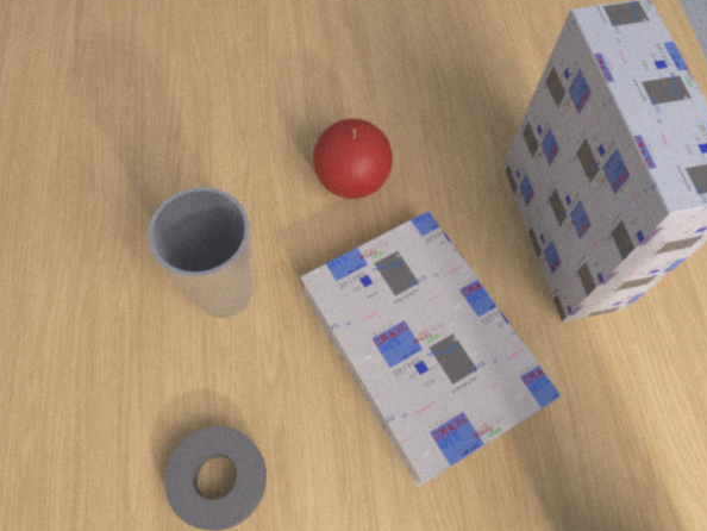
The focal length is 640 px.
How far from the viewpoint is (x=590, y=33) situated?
0.422 metres

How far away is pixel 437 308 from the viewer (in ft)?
1.679

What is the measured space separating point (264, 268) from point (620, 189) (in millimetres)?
291

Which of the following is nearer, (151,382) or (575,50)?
(575,50)

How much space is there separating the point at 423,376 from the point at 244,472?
0.149 m

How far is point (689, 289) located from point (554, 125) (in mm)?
202

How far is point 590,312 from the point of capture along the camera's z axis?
53.1cm

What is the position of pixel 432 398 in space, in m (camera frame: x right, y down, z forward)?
(0.060, 0.100, 0.482)

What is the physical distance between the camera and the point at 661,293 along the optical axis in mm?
555

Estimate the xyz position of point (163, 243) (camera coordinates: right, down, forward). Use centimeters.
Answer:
(-13.7, -1.6, 46.0)

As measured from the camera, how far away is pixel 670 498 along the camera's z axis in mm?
486

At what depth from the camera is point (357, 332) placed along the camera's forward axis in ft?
1.645

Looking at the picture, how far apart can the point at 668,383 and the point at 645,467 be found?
7.2 centimetres

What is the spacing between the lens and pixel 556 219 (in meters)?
0.513

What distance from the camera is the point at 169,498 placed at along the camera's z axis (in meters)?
0.458

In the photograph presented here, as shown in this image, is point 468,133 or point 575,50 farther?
point 468,133

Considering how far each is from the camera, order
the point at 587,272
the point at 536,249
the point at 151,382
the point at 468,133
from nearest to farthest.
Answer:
the point at 587,272 < the point at 151,382 < the point at 536,249 < the point at 468,133

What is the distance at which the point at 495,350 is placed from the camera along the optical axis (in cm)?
49.9

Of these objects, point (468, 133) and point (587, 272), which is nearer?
point (587, 272)

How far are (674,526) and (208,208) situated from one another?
1.372 feet

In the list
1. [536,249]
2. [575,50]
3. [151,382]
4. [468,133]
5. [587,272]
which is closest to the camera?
[575,50]

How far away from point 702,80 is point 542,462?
0.432 meters

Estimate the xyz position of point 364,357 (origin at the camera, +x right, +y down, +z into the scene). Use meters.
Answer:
(0.009, 0.071, 0.493)
